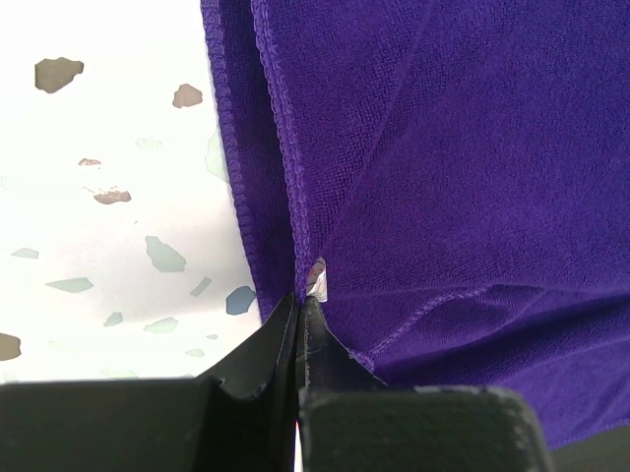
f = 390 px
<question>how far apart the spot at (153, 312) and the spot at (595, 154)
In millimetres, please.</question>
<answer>214 mm.</answer>
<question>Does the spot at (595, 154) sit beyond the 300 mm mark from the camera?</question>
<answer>No.</answer>
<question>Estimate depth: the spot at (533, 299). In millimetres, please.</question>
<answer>199 mm.</answer>
